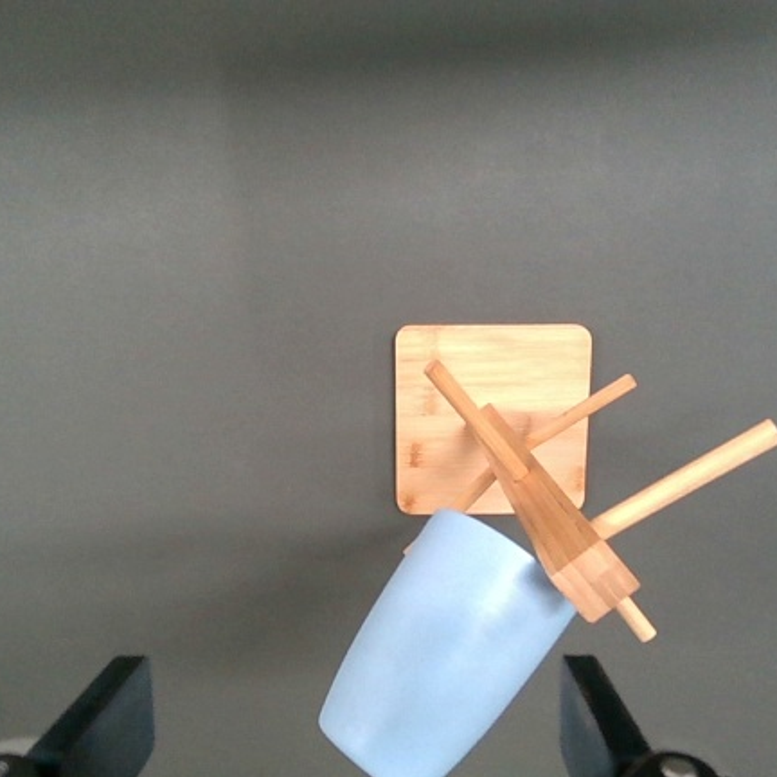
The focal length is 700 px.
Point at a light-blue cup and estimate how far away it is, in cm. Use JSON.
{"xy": [468, 616], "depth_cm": 27.7}
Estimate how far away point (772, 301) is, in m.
0.57
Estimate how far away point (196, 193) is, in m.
0.56
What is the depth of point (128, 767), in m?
0.14
